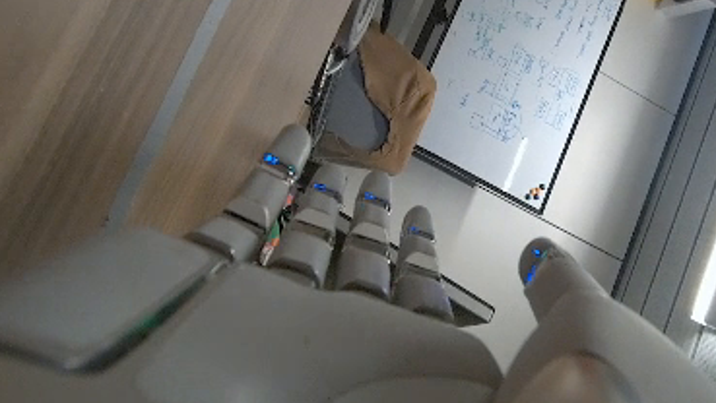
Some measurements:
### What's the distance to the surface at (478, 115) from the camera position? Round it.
6 ft

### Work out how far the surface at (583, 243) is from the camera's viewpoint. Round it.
7 ft

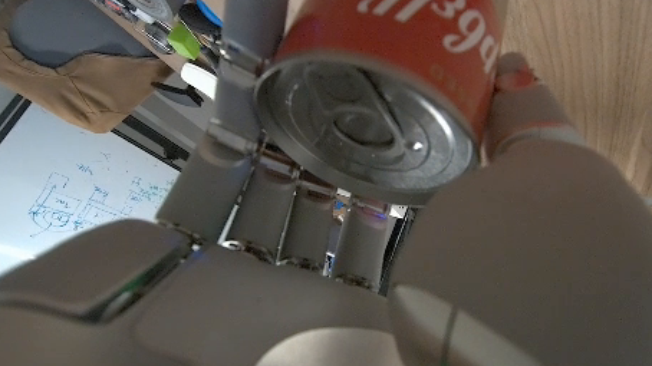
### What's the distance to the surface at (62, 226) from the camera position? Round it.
5 ft

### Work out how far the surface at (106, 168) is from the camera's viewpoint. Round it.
6 ft

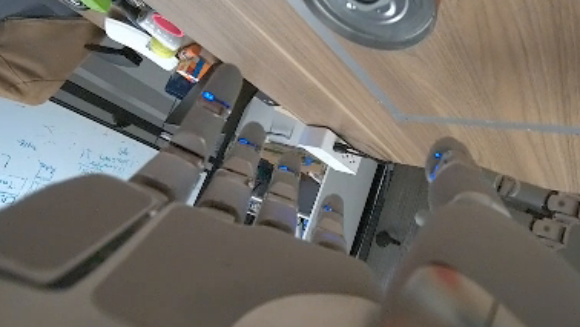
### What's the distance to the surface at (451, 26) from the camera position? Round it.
1 ft

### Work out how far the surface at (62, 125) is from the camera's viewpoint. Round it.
6 ft

